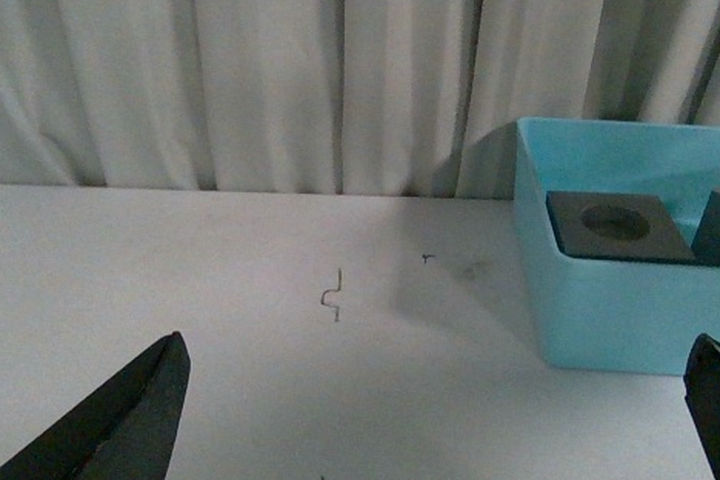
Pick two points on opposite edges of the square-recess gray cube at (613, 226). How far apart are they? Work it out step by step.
True size ~ 9.3 cm
Edges: (553, 224), (678, 229)
Size in the image = sqrt((678 - 553)**2 + (229 - 224)**2) = 125 px
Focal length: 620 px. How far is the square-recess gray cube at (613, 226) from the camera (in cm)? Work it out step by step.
Depth = focal length * true size / size in the image = 620 * 9.3 / 125 = 46.1 cm
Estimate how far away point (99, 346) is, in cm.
46.9
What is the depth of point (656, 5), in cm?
54.8
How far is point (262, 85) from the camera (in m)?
0.583
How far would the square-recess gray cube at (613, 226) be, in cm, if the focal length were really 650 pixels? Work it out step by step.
Depth = focal length * true size / size in the image = 650 * 9.3 / 125 = 48.4 cm
